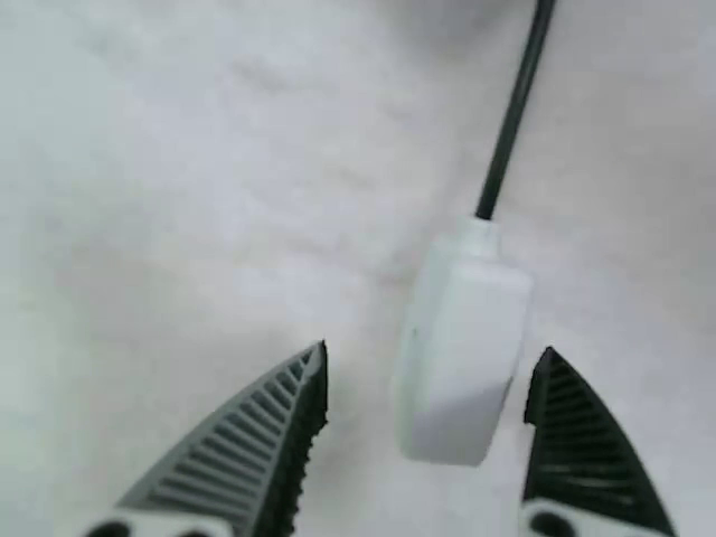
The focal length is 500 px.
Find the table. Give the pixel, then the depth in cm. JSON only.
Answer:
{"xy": [168, 168], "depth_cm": 13.6}

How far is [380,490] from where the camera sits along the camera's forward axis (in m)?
0.157

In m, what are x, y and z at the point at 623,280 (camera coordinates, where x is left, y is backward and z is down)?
(-0.067, -0.127, 0.003)

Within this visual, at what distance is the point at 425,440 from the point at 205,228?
0.263 ft

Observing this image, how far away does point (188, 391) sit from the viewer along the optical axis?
15.7cm

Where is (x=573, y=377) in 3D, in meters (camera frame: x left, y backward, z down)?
(-0.046, -0.107, 0.023)

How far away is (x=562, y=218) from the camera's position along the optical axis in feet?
0.410

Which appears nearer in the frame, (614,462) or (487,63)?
(614,462)

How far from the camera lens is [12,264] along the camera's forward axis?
15.2 cm

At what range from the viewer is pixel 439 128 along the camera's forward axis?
0.403ft

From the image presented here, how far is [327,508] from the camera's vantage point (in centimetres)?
16.2

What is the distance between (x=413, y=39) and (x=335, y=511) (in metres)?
0.140

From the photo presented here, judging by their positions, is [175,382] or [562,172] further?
[175,382]

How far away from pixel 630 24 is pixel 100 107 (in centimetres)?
13.0

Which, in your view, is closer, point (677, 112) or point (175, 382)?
point (677, 112)

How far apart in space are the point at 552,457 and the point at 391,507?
0.277 ft

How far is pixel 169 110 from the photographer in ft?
0.429

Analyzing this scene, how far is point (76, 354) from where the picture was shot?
0.159m
